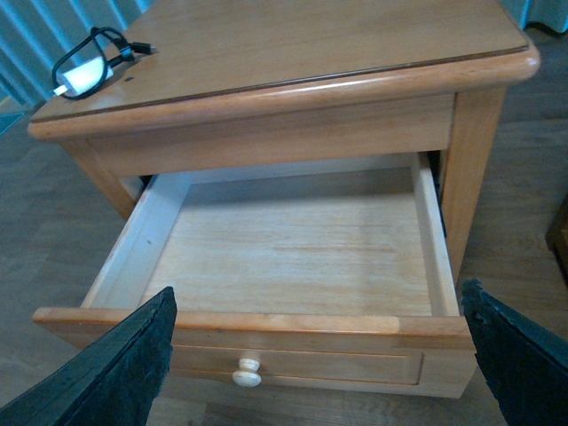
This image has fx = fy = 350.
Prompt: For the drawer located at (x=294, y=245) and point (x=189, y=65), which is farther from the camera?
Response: drawer located at (x=294, y=245)

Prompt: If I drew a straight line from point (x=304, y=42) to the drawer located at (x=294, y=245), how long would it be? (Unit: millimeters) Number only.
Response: 223

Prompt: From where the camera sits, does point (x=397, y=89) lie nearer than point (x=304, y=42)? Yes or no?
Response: Yes

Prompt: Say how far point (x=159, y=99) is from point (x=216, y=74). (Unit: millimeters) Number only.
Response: 60

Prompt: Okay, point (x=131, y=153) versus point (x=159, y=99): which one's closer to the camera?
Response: point (x=159, y=99)

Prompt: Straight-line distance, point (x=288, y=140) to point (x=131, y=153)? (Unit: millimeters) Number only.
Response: 179

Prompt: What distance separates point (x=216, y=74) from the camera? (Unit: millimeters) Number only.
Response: 339

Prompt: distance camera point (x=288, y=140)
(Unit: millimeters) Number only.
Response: 347

